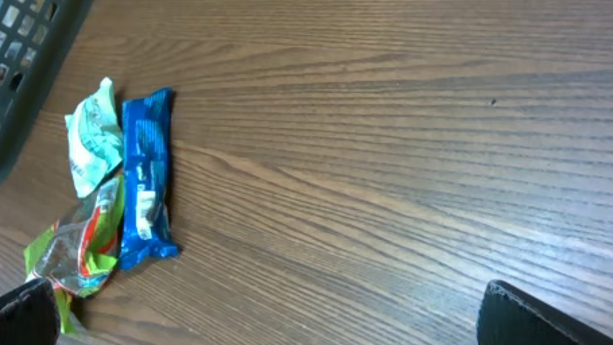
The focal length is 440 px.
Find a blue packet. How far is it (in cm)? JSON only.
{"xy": [144, 241], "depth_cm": 40.6}
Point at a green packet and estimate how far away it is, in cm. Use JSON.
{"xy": [70, 255], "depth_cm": 41.9}
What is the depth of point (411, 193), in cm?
33.1
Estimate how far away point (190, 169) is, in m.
0.450
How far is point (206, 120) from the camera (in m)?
0.461
